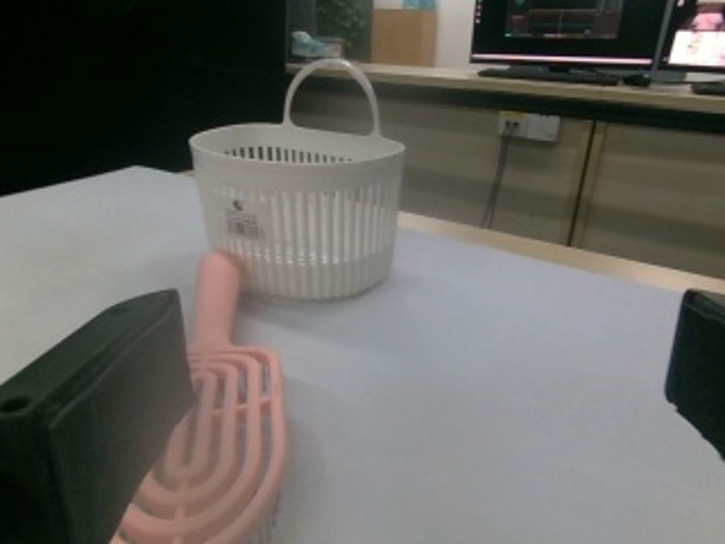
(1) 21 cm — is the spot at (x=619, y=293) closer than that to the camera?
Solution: no
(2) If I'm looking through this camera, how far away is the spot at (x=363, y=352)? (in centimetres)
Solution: Depth: 29.6 cm.
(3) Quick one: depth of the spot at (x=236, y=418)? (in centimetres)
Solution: Roughly 20.1 cm.
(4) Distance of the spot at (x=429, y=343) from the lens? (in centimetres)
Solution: 30.5 cm from the camera.
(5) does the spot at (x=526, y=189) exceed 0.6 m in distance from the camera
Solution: yes
